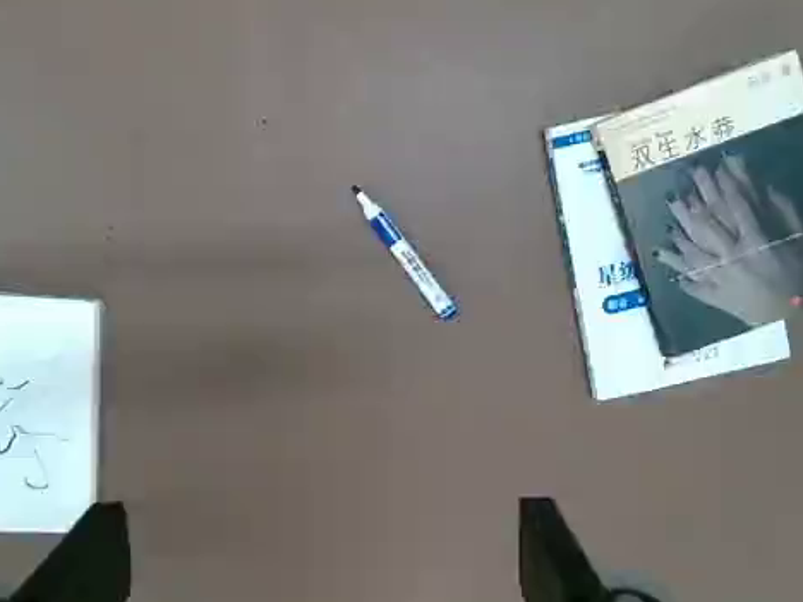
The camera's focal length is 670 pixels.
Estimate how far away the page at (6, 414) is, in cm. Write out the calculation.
Actual size ~ 20.8 cm
Edge pixels: (4, 531), (9, 296)
Size in the image = sqrt((9 - 4)**2 + (531 - 296)**2) = 235 px
Distance = focal length * actual size / size in the image = 670 * 20.8 / 235 = 59.3 cm
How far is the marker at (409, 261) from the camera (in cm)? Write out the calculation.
Actual size ~ 13.8 cm
Edge pixels: (353, 186), (452, 318)
Size in the image = sqrt((452 - 353)**2 + (318 - 186)**2) = 165 px
Distance = focal length * actual size / size in the image = 670 * 13.8 / 165 = 56.0 cm
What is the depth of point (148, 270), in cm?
55.8
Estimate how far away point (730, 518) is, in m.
0.602
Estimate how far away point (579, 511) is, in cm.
59.8
